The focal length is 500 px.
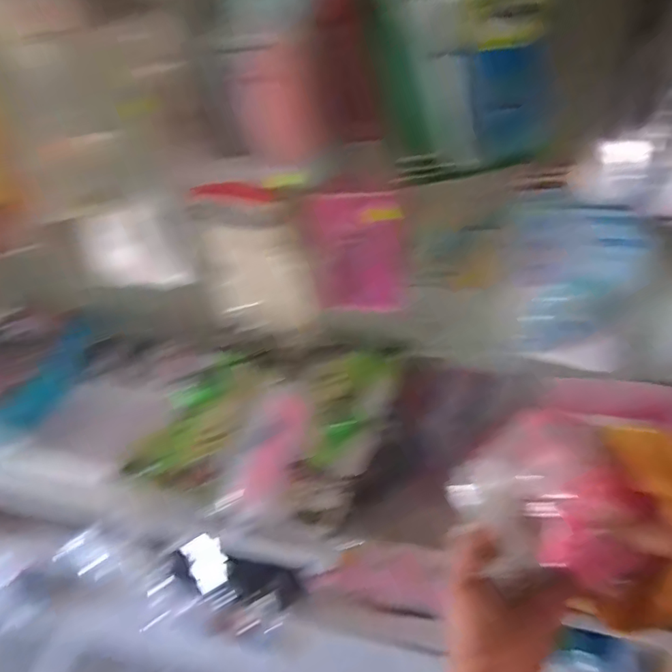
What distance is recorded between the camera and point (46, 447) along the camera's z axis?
77.1 centimetres

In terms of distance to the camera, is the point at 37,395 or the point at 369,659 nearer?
the point at 37,395

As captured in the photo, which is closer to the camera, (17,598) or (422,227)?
(422,227)

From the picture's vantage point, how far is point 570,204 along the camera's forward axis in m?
0.423

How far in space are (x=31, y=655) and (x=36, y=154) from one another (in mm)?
1357

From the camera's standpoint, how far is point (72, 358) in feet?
2.461

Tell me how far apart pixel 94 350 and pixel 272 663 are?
0.819m

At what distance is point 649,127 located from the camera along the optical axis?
0.345 metres

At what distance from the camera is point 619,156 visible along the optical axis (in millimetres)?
373

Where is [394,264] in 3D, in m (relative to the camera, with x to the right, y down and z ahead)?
(0.070, -0.086, 0.596)

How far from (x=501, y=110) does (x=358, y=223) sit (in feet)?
0.769

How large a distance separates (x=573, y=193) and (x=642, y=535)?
0.268m

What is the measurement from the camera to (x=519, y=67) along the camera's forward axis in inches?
12.21

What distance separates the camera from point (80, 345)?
2.464 ft

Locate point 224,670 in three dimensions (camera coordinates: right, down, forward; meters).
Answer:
(-0.247, 0.743, 1.098)

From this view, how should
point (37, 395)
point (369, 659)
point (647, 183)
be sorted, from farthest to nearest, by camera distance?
1. point (369, 659)
2. point (37, 395)
3. point (647, 183)

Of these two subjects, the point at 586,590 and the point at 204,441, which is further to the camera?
the point at 204,441

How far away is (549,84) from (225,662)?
1242 millimetres

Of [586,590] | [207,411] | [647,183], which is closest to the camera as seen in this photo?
[586,590]

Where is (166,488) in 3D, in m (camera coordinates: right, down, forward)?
(-0.194, 0.174, 0.567)

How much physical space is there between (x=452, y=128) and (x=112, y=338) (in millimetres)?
615

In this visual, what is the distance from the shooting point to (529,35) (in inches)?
11.43

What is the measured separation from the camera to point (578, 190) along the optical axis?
0.413 meters
